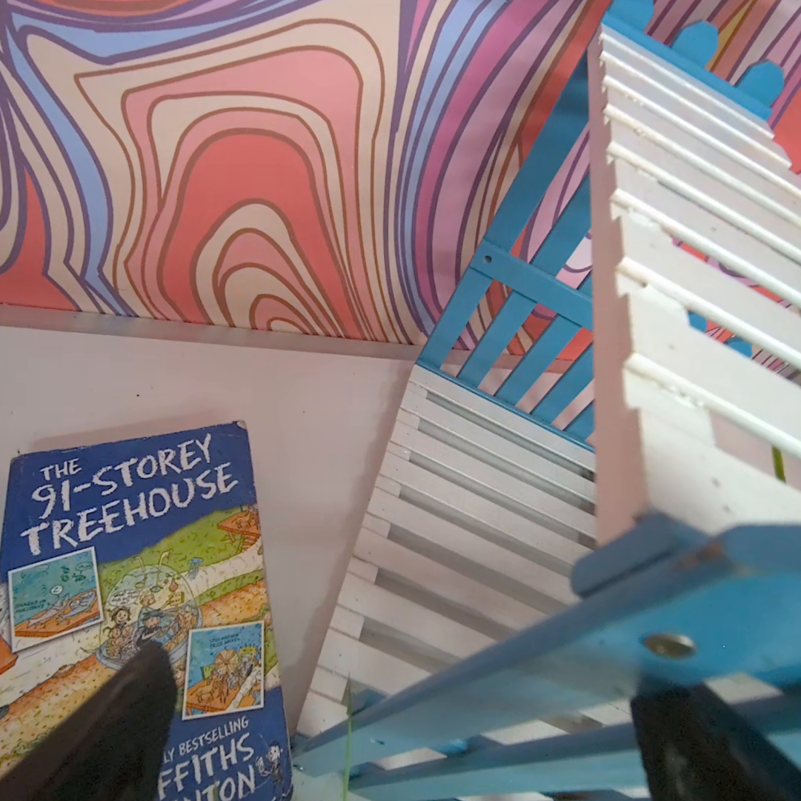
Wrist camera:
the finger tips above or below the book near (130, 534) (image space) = below
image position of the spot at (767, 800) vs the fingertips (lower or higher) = lower
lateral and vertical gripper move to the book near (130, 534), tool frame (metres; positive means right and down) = (-0.149, 0.104)
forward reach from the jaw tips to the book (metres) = 0.153
